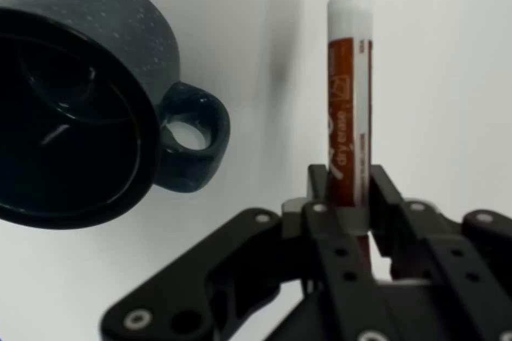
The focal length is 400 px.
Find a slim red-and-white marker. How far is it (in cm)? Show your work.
Position in the image: (351, 5)
Edges: (328, 99), (370, 99)
Apparent span = 370 - 328 = 42 px
True span ≈ 1.5 cm
Distance from the camera = focal length · true span / apparent span = 400 · 1.5 / 42 = 14.3 cm
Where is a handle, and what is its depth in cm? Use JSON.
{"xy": [191, 105], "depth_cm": 22.3}
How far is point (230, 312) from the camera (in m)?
0.106
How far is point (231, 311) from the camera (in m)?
0.108
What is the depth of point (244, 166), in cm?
28.1
